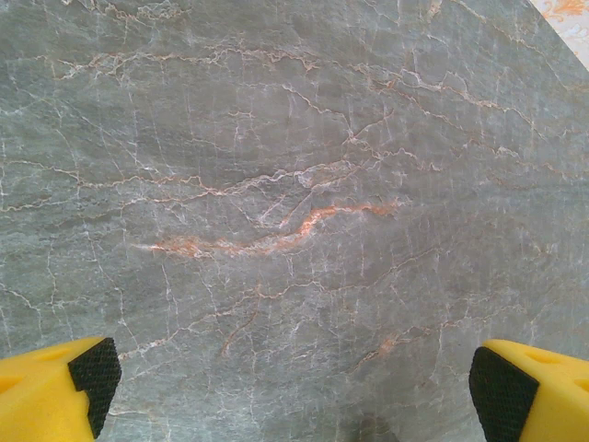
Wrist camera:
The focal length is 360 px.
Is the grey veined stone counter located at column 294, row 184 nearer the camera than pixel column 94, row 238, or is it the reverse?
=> pixel column 94, row 238
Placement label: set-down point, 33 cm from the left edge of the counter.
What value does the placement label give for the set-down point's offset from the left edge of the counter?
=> The placement label gives a value of 33 cm.
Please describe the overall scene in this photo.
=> The photo shows a grey-green stone surface crossed by pale and rust-orange veins. Two yellow gripper fingers with dark inner pads reach in from the lower left and lower right corners. No separate object rests on the surface between them.
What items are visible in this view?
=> A veined stone surface and two gripper fingers.
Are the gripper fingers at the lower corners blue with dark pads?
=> No, the gripper fingers are yellow with dark pads.
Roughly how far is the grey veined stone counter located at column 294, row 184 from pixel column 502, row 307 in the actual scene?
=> 25.2cm
